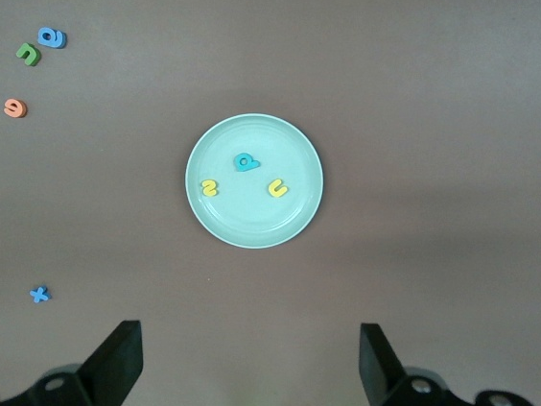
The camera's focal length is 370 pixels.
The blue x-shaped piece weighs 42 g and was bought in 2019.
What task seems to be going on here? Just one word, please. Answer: Sorting
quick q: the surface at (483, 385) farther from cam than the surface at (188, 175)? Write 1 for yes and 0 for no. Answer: 1
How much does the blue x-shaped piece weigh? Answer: 42 g
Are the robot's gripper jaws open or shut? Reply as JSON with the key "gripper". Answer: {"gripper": "open"}
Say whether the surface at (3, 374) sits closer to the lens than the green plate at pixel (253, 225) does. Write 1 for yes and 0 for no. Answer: 0
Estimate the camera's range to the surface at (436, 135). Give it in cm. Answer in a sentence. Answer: The surface at (436, 135) lies at roughly 53.9 centimetres from the camera.
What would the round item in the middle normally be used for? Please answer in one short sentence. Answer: It is normally used for serving food.
